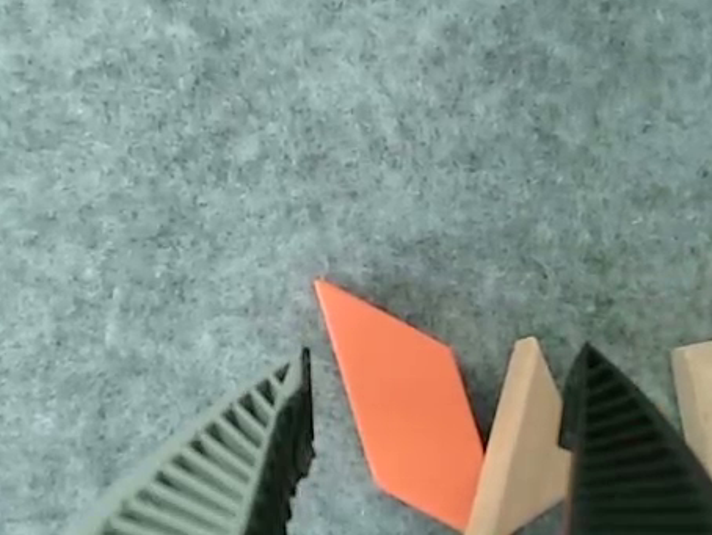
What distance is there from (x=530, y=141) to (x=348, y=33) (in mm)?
52

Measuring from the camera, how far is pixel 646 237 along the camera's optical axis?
0.553ft

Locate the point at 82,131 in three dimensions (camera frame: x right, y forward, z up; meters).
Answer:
(-0.065, 0.174, 0.033)

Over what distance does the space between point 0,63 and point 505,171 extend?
12.5cm

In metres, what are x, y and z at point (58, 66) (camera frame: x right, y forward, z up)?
(-0.072, 0.176, 0.048)

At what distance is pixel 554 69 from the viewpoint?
174 mm

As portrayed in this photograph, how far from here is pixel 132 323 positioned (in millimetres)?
168

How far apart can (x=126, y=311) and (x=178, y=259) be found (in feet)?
0.055

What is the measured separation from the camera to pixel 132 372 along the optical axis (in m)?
0.166

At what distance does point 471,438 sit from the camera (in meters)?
0.154

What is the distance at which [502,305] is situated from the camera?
16.6 cm

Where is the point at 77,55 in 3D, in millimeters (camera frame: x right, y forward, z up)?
(-67, 176, 51)

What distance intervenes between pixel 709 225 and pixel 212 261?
0.393 ft

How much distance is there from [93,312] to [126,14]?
2.86 inches

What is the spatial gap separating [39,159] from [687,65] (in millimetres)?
159

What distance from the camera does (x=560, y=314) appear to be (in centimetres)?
16.6

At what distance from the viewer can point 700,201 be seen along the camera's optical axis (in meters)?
0.170

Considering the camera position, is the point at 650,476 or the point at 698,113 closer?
the point at 650,476

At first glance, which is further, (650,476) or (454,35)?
(454,35)

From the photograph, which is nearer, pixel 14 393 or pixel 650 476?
pixel 650 476

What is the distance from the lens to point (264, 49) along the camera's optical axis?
17.6 cm
